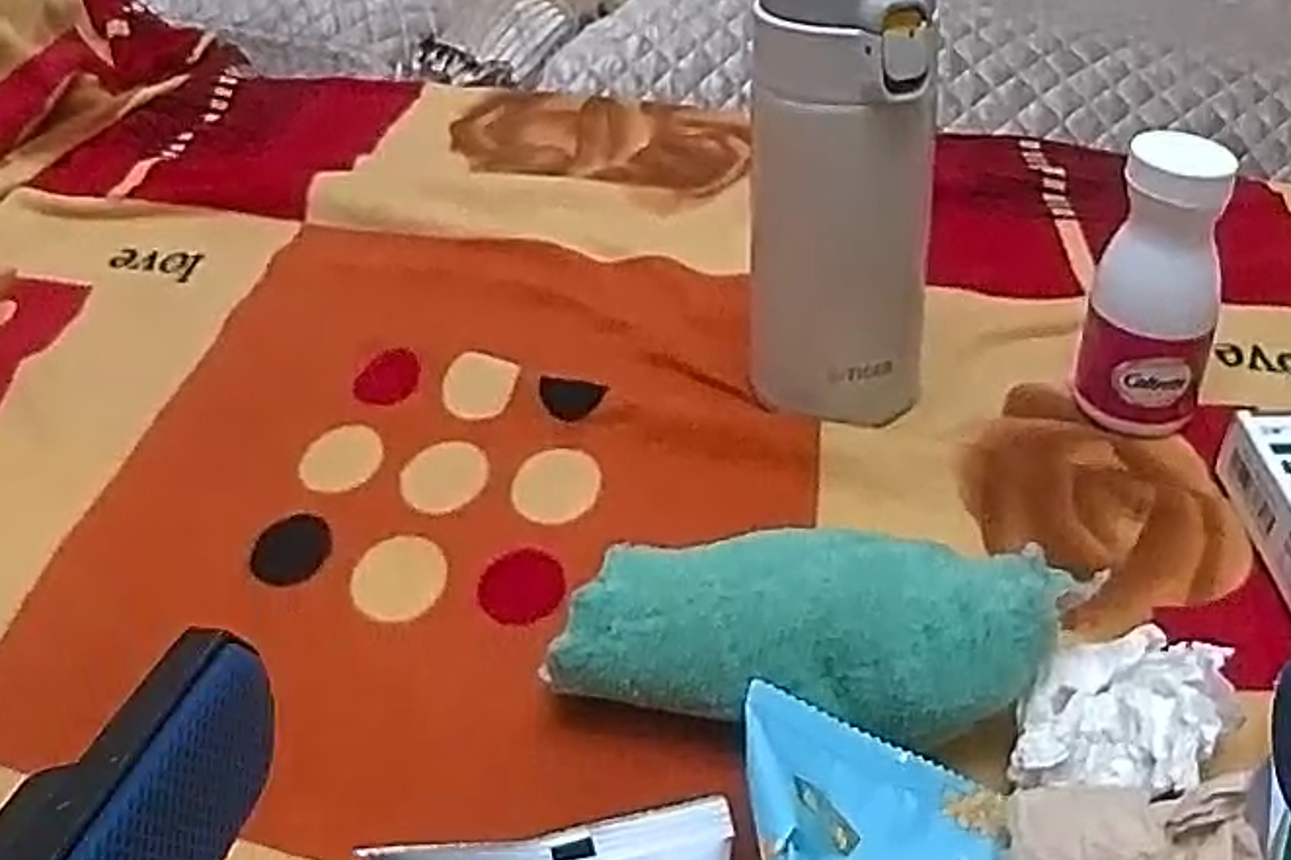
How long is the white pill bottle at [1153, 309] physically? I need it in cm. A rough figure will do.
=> 11 cm.
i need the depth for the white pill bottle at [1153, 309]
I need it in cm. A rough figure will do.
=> 42 cm.
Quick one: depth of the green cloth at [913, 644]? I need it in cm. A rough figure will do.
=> 29 cm.
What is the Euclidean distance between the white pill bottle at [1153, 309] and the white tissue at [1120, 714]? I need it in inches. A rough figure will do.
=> 7 in.
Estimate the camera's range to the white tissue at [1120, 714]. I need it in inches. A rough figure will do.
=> 11 in.
